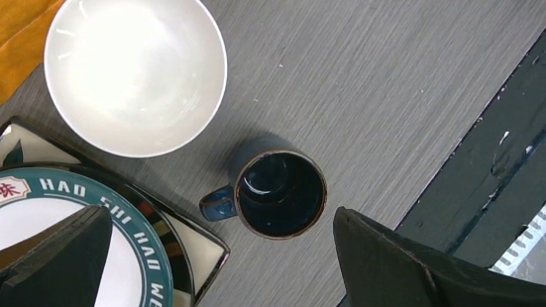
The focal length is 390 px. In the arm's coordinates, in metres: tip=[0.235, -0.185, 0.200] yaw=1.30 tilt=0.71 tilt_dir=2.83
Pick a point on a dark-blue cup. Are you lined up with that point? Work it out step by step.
Dark-blue cup: pixel (275, 191)
Going straight down, the gripper lands at: (215, 150)
Gap right in the image ≈ 0.049 m
Gap up in the image ≈ -0.031 m
Image right, in the arm's axes = (cos(yaw), sin(yaw)) = (cos(1.30), sin(1.30)) = (0.267, 0.964)
Image up, in the arm's axes = (-sin(yaw), cos(yaw)) = (-0.964, 0.267)
Move = gap right × image right + gap up × image up = 0.049 × (0.267, 0.964) + (-0.031) × (-0.964, 0.267) = (0.043, 0.039) m
Target = tip + move = (0.235, -0.185) + (0.043, 0.039) = (0.278, -0.146) m
Length of the move = √(0.043² + 0.039²) = 0.058 m
Lined up (within 0.02 m)? 0.058 ≥ 0.02, so no
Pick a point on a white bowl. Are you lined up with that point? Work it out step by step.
White bowl: pixel (135, 54)
Going straight down, the gripper lands at: (215, 150)
Gap right in the image ≈ -0.061 m
Gap up in the image ≈ 0.077 m
Image right, in the arm's axes = (cos(yaw), sin(yaw)) = (cos(1.30), sin(1.30)) = (0.267, 0.964)
Image up, in the arm's axes = (-sin(yaw), cos(yaw)) = (-0.964, 0.267)
Move = gap right × image right + gap up × image up = -0.061 × (0.267, 0.964) + 0.077 × (-0.964, 0.267) = (-0.091, -0.038) m
Target = tip + move = (0.235, -0.185) + (-0.091, -0.038) = (0.144, -0.223) m
Length of the move = √((-0.091)² + (-0.038)²) = 0.099 m
Lined up (within 0.02 m)? 0.099 ≥ 0.02, so no
